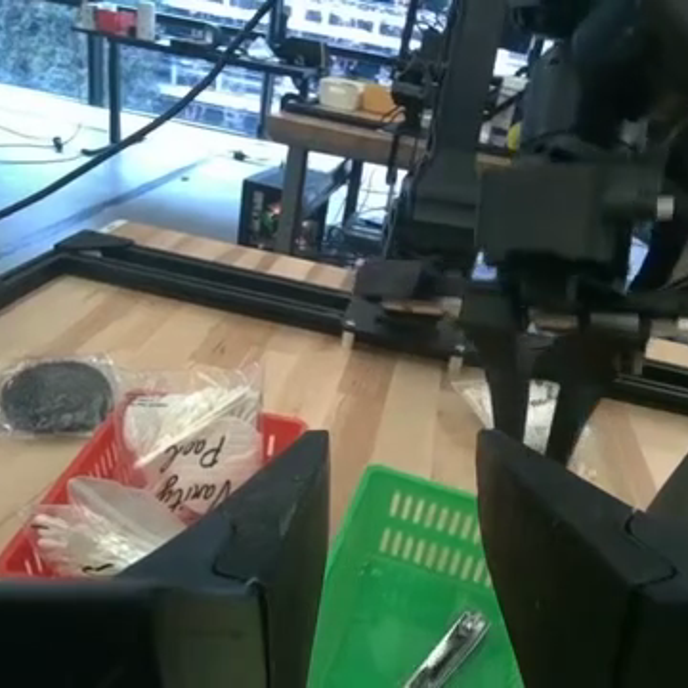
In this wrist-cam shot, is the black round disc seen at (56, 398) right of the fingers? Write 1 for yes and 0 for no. 0
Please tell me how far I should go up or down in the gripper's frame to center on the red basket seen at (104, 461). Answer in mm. 114 millimetres down
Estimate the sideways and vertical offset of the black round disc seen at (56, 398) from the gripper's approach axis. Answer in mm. 226 millimetres to the left; 128 millimetres down
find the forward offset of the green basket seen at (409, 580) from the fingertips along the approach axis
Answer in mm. Roughly 195 millimetres
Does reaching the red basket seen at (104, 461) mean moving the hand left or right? Left
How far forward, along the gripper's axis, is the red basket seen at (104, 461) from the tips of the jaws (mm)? Roughly 193 millimetres
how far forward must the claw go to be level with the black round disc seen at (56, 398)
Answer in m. Roughly 0.306 metres
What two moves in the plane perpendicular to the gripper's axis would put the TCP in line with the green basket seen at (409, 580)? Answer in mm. 21 millimetres to the right; 193 millimetres down
